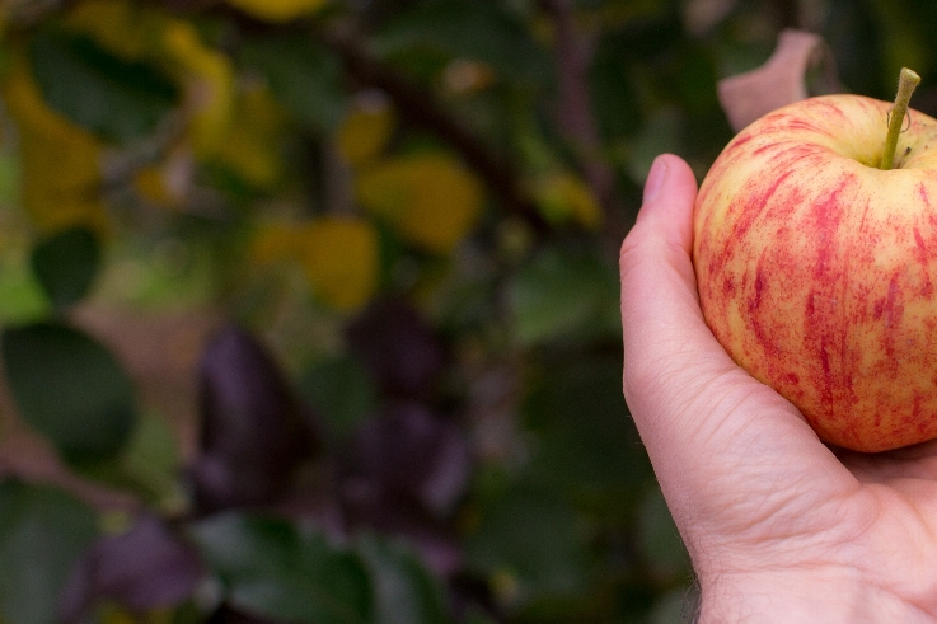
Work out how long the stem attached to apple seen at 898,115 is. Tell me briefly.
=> Looks like 2 centimeters.
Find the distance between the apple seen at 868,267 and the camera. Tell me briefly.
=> Depth: 27 centimeters.
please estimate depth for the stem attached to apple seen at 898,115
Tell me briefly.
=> 28 centimeters or so.
